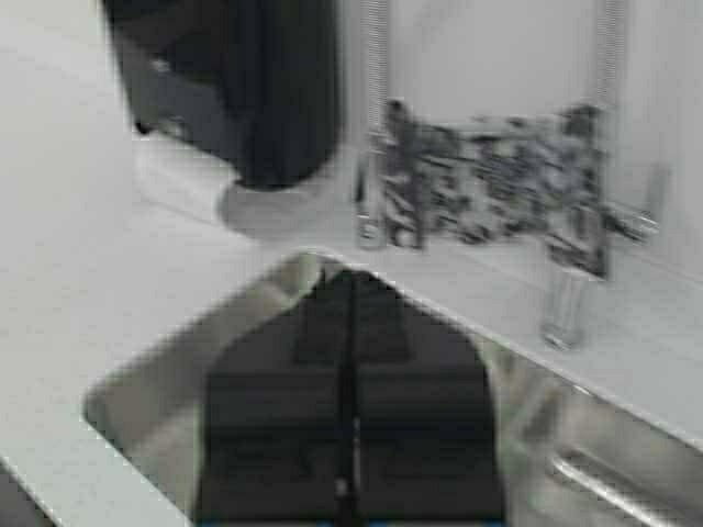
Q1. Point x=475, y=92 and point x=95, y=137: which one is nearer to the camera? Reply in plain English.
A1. Measured from the camera, the closer of point x=475, y=92 and point x=95, y=137 is point x=475, y=92.

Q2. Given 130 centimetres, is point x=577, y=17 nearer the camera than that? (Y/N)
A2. Y

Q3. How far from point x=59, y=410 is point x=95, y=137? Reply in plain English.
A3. The estimated distance from point x=59, y=410 to point x=95, y=137 is 57.9 centimetres.

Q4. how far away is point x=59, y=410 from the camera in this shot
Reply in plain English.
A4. The distance from the camera to point x=59, y=410 is 71.4 centimetres.

